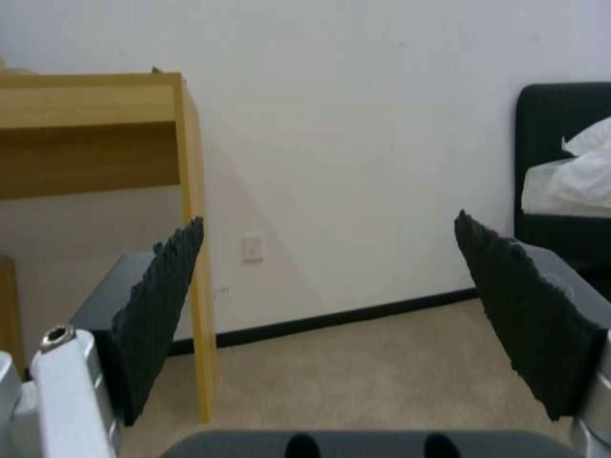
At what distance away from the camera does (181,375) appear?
1.163 meters

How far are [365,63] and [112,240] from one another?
1.230m

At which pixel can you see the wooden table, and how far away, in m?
[96,128], 0.896 m

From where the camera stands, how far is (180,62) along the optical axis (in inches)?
49.64

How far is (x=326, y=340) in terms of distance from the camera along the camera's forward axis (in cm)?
132.1

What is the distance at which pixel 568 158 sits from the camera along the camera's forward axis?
1429 millimetres

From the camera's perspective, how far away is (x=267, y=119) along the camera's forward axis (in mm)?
1341

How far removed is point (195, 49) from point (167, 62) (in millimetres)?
116

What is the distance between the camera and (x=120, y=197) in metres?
1.258

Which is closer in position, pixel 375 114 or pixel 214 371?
pixel 214 371

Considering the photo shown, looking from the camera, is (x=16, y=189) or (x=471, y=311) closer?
(x=16, y=189)

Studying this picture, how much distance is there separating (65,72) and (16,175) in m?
0.341

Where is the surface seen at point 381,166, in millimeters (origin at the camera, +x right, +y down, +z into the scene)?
(349, -220, 1443)

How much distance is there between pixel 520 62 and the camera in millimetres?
1559

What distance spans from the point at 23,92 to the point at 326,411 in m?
1.074

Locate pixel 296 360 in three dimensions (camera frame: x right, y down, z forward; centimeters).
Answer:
(-3.8, 38.2, 119.6)

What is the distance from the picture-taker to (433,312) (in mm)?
1463
